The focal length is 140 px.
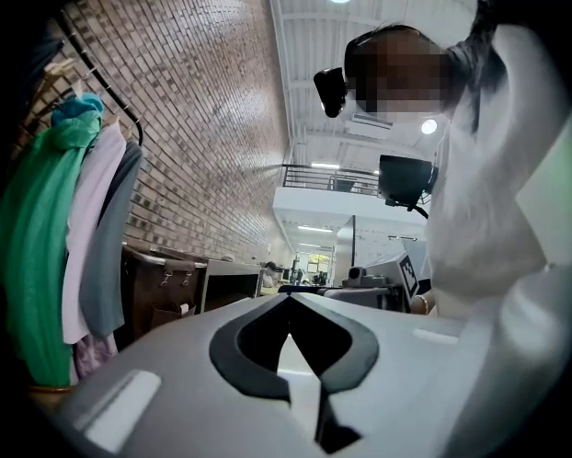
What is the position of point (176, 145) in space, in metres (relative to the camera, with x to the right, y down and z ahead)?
(-0.740, -0.557, 0.698)

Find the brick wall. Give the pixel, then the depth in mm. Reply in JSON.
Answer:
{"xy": [200, 129], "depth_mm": 855}

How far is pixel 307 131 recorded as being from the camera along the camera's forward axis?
4244 millimetres

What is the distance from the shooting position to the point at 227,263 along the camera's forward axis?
0.76m

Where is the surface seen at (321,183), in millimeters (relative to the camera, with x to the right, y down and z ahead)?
(940, -1206, 3509)

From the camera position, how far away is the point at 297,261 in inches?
211.33

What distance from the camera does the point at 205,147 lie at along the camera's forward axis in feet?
3.20

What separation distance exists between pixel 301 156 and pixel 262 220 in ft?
11.24

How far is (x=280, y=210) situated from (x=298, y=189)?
0.68 metres

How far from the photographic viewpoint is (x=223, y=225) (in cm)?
146.8

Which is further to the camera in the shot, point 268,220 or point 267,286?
point 268,220

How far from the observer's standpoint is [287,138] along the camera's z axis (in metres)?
4.05

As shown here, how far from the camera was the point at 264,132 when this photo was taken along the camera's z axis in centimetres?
216.4

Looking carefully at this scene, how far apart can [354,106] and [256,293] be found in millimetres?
5325

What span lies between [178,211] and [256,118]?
182.5 centimetres

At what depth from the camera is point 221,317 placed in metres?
0.06

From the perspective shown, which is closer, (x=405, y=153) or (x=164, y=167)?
(x=164, y=167)

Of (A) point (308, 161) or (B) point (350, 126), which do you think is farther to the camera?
(A) point (308, 161)
